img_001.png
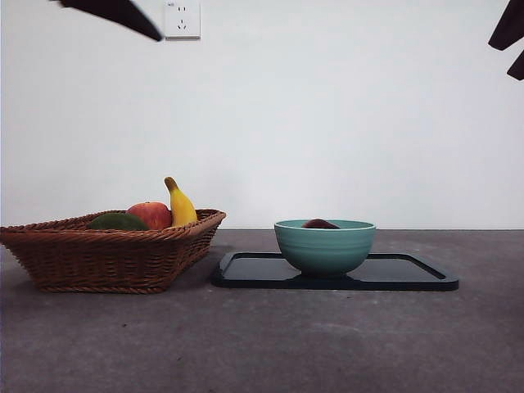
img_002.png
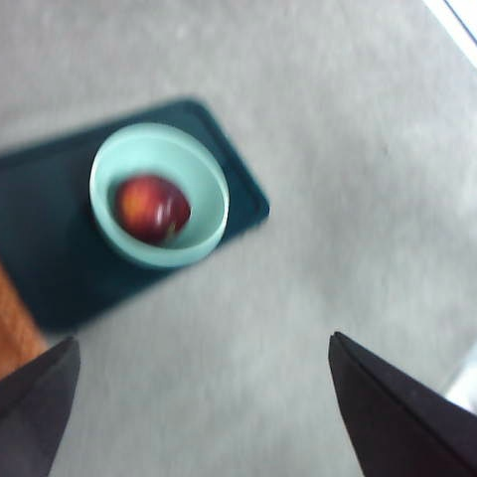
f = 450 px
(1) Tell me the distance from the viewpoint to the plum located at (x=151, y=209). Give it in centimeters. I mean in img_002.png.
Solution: 37.8
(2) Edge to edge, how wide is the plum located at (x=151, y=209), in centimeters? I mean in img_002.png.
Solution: 5.8
